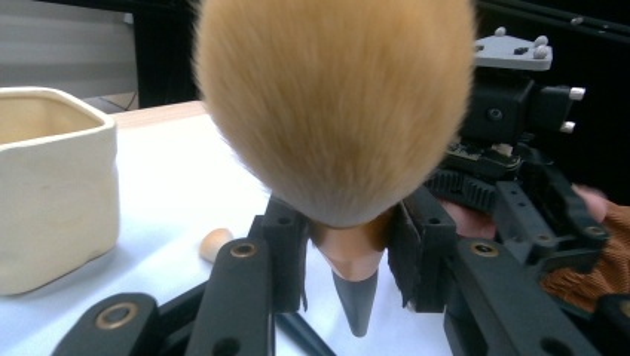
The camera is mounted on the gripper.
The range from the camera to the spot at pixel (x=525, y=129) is 18 centimetres.
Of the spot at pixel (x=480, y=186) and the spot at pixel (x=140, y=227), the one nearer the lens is the spot at pixel (x=480, y=186).
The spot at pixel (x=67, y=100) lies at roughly 23 centimetres from the camera.
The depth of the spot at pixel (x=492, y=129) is 18 centimetres.
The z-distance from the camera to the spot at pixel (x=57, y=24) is 124 centimetres.
